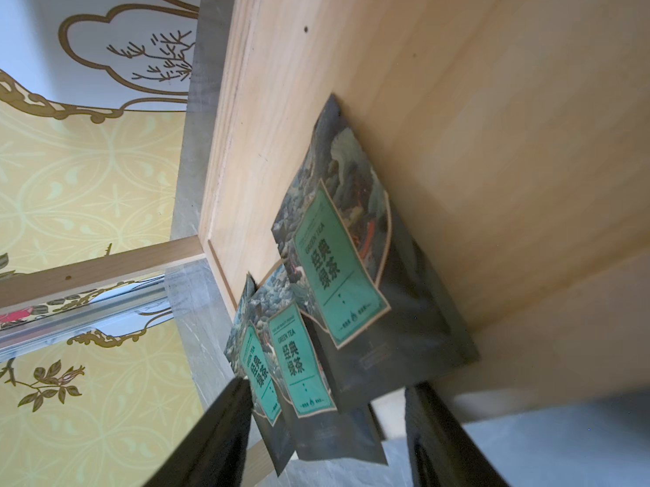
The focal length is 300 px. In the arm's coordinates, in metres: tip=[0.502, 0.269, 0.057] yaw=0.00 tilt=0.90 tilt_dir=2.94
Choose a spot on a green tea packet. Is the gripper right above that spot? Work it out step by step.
Green tea packet: at (391, 336)
Where the gripper would land: (371, 362)
Gap right in the picture ~ 0.008 m
Gap up in the picture ~ 0.015 m
Picture right, in the arm's axes = (cos(yaw), sin(yaw)) = (cos(0.00), sin(0.00)) = (1.000, 0.000)
Picture up, in the arm's axes = (-sin(yaw), cos(yaw)) = (0.000, 1.000)
Move = gap right * picture right + gap up * picture up = 0.008 * (1.000, 0.000) + 0.015 * (0.000, 1.000) = (0.008, 0.015) m
New position = tip + move = (0.502, 0.269) + (0.008, 0.015) = (0.510, 0.284) m
Length of the move = sqrt(0.008**2 + 0.015**2) = 0.017 m
Lined up (within 0.02 m)? 0.017 < 0.02, so yes
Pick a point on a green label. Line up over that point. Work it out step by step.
Green label: at (292, 343)
Where the gripper would land: (371, 362)
Gap right in the picture ~ -0.054 m
Gap up in the picture ~ -0.026 m, ignoring height (the point only appears above the landing spot because of the viewpoint)
Picture right, in the arm's axes = (cos(yaw), sin(yaw)) = (cos(0.00), sin(0.00)) = (1.000, 0.000)
Picture up, in the arm's axes = (-sin(yaw), cos(yaw)) = (0.000, 1.000)
Move = gap right * picture right + gap up * picture up = -0.054 * (1.000, 0.000) + (-0.026) * (0.000, 1.000) = (-0.054, -0.026) m
New position = tip + move = (0.502, 0.269) + (-0.054, -0.026) = (0.448, 0.243) m
Length of the move = sqrt((-0.054)**2 + (-0.026)**2) = 0.060 m
Lined up before the move (within 0.02 m)? 0.060 >= 0.02, so no
